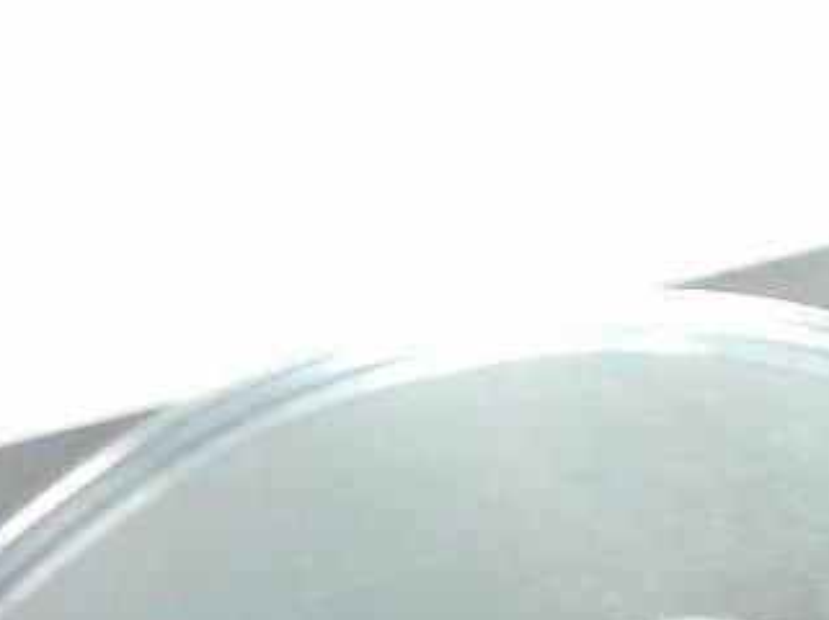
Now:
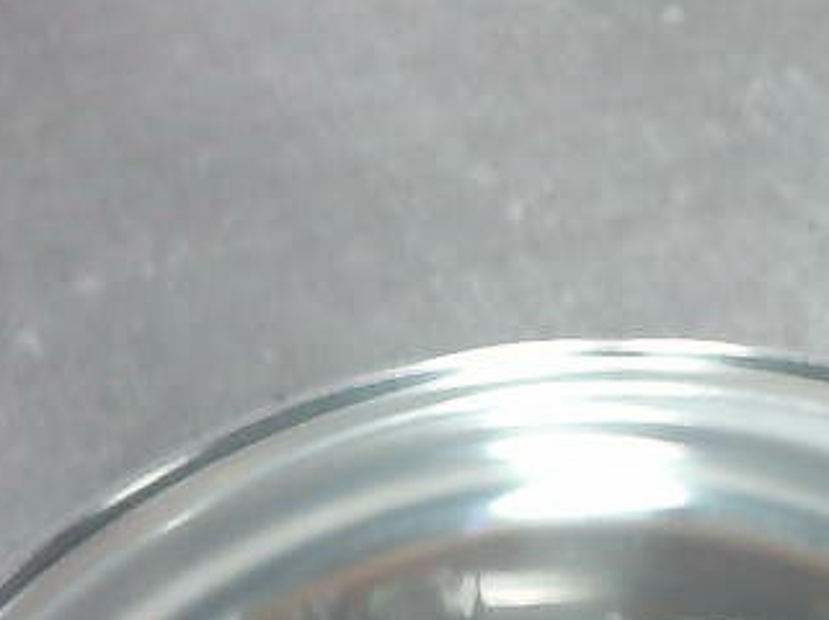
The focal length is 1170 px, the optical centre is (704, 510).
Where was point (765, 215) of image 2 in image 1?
[781, 527]
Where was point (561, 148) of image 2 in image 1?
[631, 488]
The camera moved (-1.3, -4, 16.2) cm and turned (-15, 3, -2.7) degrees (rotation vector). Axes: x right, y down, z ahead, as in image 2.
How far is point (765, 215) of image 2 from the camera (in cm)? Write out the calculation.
Same point in image 1: (781, 527)
Lens distortion: small
Without the rotation = (781, 527) rotated by (15, -3, 2.7) degrees = (727, 217)
Disparity in x = 727 - 765 = -38 px
Pixels from centre = 727 - 704 = 23 px
Depth = (focal length · move right - pixels from centre · move ahead) / disparity = (1170 · (-1.3) - 23 · 16.2) / (-38) = (-1521 - 372.6) / (-38) = -1893.6 / (-38) = 49.8 cm
